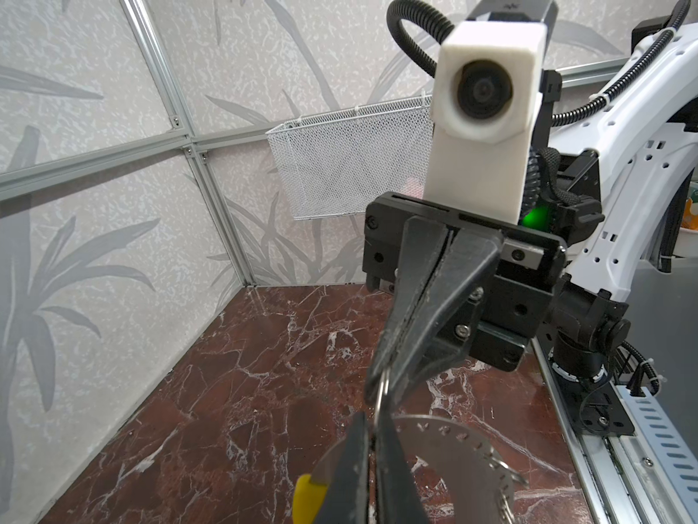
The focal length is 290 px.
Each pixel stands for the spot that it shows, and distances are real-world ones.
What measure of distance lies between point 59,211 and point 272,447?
19.55 inches

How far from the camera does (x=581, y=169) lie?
0.228 m

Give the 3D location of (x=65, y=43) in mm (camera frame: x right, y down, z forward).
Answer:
(-475, -345, 536)

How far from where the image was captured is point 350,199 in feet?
2.198

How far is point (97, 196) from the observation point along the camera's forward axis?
1.880 feet

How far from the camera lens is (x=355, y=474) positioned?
0.068 meters

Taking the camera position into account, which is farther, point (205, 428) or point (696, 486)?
point (205, 428)

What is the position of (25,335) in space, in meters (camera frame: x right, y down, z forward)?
(-0.477, 0.101, 0.477)

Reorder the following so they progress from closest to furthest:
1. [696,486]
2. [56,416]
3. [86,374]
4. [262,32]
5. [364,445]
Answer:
[364,445], [696,486], [56,416], [86,374], [262,32]

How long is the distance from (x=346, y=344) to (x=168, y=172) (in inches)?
21.48

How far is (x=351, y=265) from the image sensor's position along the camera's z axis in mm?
826

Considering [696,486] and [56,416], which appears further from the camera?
[56,416]

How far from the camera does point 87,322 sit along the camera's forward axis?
0.550m

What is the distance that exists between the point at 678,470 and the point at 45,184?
2.964ft

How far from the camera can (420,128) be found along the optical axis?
57.1 cm

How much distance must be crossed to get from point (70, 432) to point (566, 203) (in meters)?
0.753

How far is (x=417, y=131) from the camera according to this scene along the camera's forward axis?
1.888 feet
